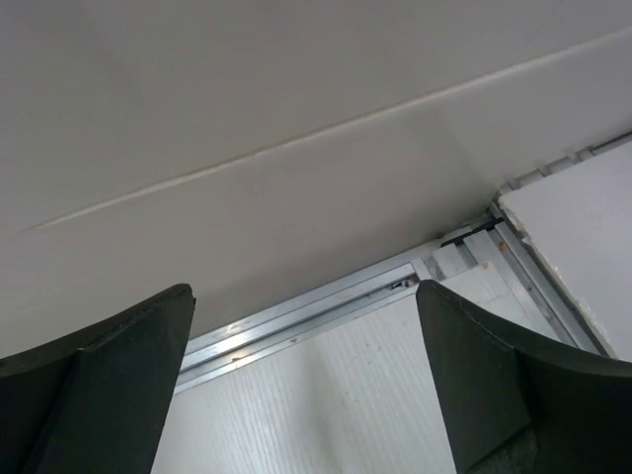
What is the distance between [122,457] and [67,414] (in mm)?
28

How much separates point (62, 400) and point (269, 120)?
0.438ft

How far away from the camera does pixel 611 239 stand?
286 millimetres

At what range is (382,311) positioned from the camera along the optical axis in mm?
285

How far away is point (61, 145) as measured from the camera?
0.480 feet

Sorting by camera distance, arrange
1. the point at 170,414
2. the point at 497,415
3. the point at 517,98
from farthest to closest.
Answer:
the point at 170,414 > the point at 517,98 > the point at 497,415

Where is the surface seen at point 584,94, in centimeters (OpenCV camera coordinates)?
(17.8, -9.4, 25.7)

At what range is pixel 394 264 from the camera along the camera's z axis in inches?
12.13

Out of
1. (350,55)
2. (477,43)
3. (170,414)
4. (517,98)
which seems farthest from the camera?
(170,414)

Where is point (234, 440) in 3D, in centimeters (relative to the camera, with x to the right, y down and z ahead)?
(-5.3, 13.3, 25.3)

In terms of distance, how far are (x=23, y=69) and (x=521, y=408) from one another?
0.16 metres

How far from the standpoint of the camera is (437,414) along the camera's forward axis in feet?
0.82

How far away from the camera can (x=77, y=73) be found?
12.7 centimetres

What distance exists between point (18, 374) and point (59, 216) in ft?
0.43

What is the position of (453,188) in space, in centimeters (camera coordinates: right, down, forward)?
(10.3, -3.6, 29.3)

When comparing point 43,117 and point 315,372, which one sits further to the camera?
point 315,372

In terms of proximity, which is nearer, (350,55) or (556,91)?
(350,55)

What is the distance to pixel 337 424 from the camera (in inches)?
9.93

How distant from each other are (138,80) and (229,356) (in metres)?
0.20

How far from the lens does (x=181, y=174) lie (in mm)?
182

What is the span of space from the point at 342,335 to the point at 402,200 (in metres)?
0.10

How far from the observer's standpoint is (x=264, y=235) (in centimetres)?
25.4

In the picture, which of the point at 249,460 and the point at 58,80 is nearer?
the point at 58,80
